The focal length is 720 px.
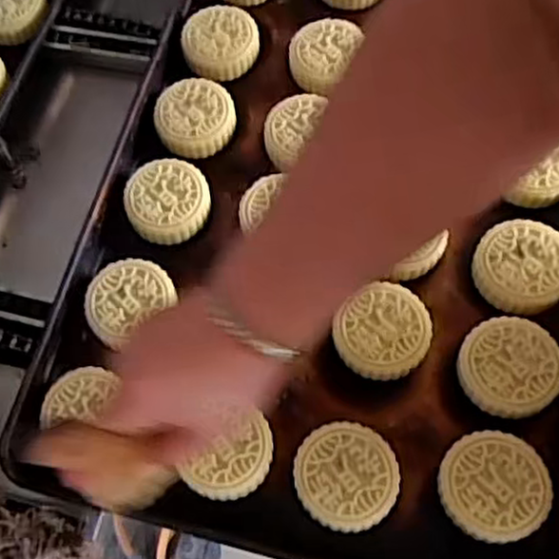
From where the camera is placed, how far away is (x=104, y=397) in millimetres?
527

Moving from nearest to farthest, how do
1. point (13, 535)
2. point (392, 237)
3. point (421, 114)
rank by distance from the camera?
point (421, 114), point (392, 237), point (13, 535)

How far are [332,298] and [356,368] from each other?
0.184m

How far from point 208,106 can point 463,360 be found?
1.007ft

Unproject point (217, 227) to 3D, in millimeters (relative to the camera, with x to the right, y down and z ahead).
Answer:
(-54, -45, 620)

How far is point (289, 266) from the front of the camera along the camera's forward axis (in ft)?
1.179

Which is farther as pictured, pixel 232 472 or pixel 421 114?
pixel 232 472

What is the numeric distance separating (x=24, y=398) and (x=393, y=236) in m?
0.329

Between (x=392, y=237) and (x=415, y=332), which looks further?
(x=415, y=332)

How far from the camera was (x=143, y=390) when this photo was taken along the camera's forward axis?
14.12 inches

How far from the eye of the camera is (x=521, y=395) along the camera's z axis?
0.515m

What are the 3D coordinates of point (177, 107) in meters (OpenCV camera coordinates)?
(-0.091, -0.153, 0.635)

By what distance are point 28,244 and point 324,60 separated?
0.313m

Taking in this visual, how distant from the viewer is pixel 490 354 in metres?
0.529

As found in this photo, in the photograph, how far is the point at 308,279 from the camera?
36.0 cm

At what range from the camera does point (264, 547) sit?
0.477 metres

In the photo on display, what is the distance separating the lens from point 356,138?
0.328 m

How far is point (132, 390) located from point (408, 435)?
0.247m

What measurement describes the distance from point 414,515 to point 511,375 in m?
0.121

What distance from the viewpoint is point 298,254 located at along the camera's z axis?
1.169ft

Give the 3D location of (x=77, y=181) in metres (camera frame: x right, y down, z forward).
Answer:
(-0.187, -0.091, 0.656)

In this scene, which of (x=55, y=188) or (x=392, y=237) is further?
(x=55, y=188)

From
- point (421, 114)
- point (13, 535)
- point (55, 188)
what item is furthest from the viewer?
point (55, 188)
